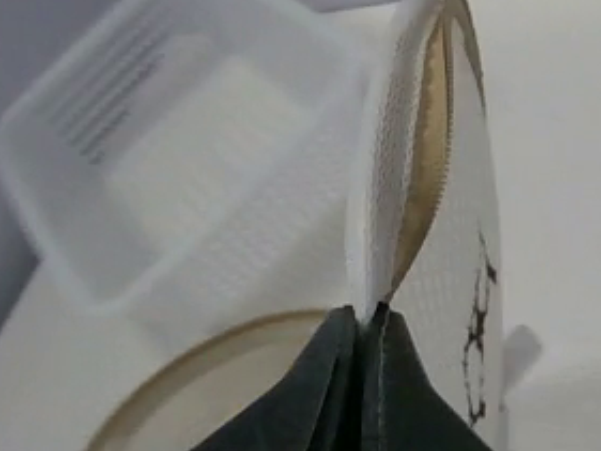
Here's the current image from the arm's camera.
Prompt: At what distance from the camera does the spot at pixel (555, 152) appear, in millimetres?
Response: 531

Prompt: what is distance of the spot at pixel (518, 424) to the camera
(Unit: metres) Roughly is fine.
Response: 0.45

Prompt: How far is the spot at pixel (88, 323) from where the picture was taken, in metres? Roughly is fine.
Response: 0.70

